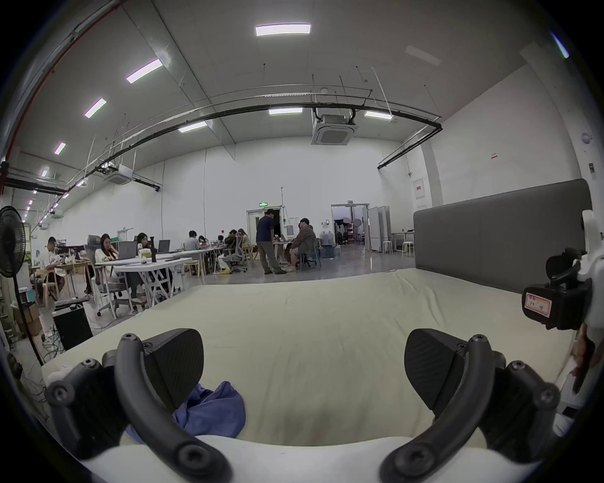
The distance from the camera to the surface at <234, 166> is 7.0 m.
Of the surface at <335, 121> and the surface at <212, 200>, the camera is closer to the surface at <335, 121>.
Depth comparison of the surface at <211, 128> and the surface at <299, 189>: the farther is the surface at <299, 189>.
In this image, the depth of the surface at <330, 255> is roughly 6.3 m.
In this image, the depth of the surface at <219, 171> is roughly 7.0 m.
